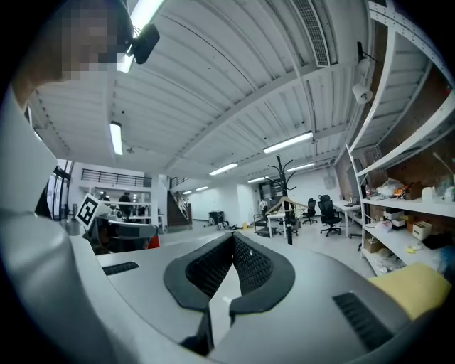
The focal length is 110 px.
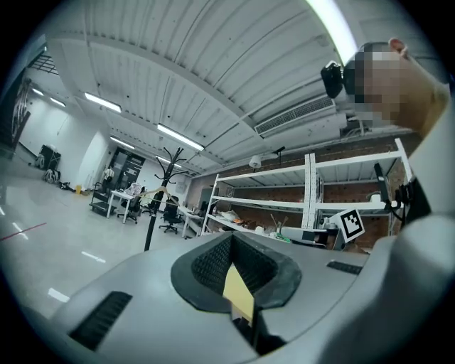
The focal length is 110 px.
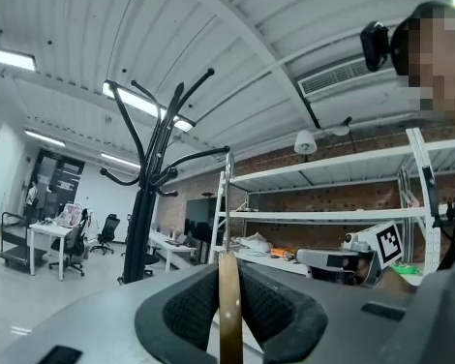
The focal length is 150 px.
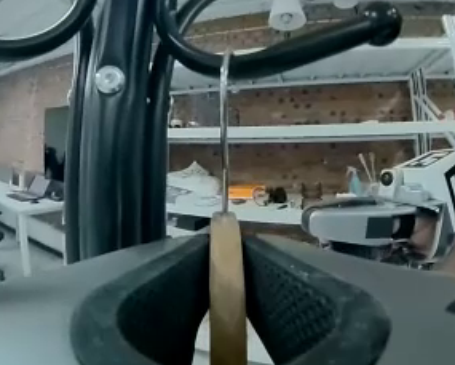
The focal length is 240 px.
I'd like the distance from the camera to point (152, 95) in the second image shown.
5.1 ft
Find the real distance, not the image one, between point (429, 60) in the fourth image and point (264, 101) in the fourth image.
3.9 ft
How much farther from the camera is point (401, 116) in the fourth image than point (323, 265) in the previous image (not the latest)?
4.4 ft
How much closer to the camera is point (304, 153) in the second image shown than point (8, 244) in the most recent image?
2.6 ft
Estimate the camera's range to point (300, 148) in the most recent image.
5.8 ft
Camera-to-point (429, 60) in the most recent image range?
3.6 ft
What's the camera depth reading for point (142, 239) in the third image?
1.0 ft
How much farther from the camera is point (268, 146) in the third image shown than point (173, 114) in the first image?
2.3 ft
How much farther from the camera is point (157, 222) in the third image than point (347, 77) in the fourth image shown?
11.0 ft
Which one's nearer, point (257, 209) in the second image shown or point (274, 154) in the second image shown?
point (274, 154) in the second image shown
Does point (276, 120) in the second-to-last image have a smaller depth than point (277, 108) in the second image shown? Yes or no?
no
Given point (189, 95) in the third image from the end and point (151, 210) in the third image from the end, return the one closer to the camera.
point (189, 95) in the third image from the end
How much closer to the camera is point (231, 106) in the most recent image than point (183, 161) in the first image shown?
5.8 ft
